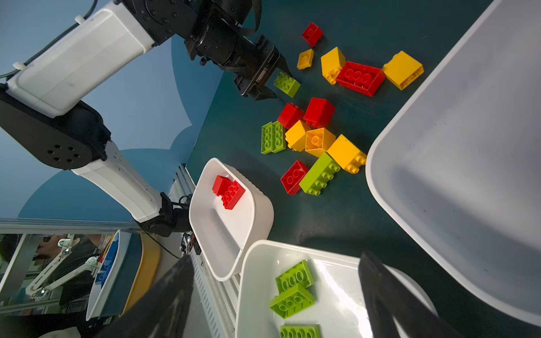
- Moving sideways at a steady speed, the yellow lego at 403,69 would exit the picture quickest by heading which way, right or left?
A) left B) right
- B
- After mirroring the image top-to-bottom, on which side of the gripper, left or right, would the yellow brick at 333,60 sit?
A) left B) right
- B
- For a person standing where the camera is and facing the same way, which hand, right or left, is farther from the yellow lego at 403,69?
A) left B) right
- A
